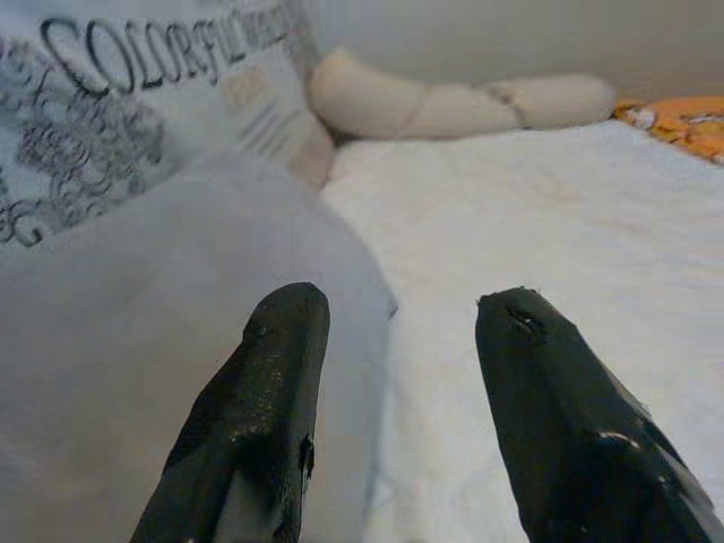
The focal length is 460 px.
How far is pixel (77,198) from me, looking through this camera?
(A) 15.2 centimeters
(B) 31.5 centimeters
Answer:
B
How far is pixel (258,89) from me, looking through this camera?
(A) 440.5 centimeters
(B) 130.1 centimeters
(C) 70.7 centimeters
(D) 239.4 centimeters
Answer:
C
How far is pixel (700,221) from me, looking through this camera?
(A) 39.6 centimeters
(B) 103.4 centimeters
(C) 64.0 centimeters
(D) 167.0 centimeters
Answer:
C
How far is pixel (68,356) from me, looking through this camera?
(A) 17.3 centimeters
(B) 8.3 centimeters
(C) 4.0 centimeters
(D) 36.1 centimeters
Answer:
A
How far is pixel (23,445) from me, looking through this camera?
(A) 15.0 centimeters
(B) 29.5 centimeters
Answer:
A
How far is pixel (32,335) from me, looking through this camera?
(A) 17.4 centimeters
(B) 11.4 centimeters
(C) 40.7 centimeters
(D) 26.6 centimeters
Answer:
A
